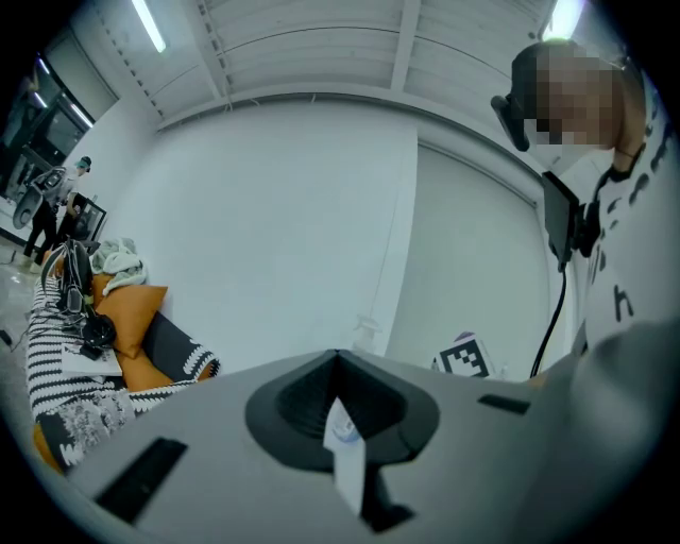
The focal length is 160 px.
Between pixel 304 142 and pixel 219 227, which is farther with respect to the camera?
pixel 304 142

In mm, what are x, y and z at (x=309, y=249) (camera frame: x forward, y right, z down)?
(683, -113, -97)

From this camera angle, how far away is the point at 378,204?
739 mm

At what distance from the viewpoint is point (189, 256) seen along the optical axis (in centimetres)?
69.5

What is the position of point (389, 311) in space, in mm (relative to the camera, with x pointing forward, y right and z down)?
(603, 210, 159)

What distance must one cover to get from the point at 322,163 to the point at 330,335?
36.02 inches

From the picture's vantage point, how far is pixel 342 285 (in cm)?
63.6

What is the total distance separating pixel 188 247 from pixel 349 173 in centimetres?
99.2

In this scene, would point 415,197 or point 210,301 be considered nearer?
point 210,301

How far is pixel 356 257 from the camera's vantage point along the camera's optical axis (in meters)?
0.67

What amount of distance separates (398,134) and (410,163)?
35.4 centimetres

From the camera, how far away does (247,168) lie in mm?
854

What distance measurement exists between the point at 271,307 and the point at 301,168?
2.548 feet

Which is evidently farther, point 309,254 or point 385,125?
point 385,125

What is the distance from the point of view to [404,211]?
727mm

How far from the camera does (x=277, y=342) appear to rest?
1.901 feet

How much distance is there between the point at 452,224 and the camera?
2.930ft
